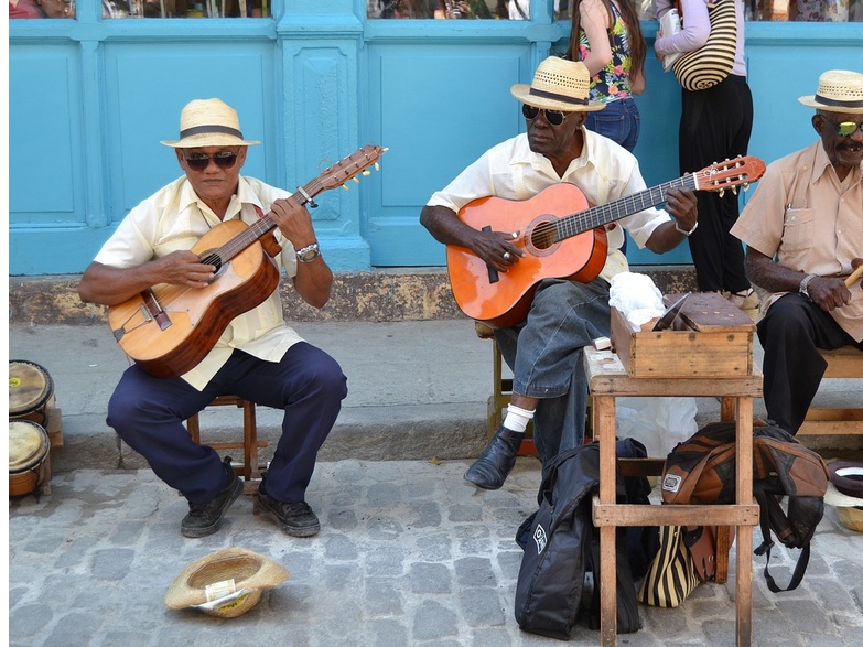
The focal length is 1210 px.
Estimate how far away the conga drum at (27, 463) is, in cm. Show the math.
Opposite edges: (23, 419), (22, 496)
True span ≈ 26.4 cm
Span in the image = √((23 - 22)² + (496 - 419)²) = 77 px
Distance from the camera = focal length × true span / span in the image = 1210 × 26.4 / 77 = 414.9 cm
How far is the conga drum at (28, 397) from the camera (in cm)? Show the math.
Opposite edges: (31, 361), (31, 420)
True span ≈ 21.4 cm
Span in the image = 420 - 361 = 59 px
Distance from the camera = focal length × true span / span in the image = 1210 × 21.4 / 59 = 438.9 cm
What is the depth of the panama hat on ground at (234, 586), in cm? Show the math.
Opposite edges: (164, 604), (290, 575)
True span ≈ 36.1 cm
Span in the image = √((290 - 164)² + (604 - 575)²) = 129 px
Distance from the camera = focal length × true span / span in the image = 1210 × 36.1 / 129 = 338.6 cm
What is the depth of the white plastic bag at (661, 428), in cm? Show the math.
Opposite edges: (616, 428), (698, 428)
True span ≈ 29.9 cm
Span in the image = 698 - 616 = 82 px
Distance from the camera = focal length × true span / span in the image = 1210 × 29.9 / 82 = 441.2 cm
